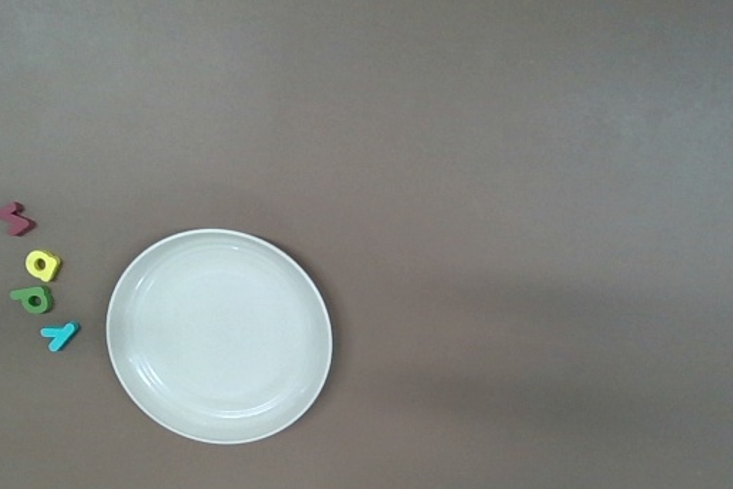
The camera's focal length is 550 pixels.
the beige plate at 218,336 width estimate: 8.0 inches.
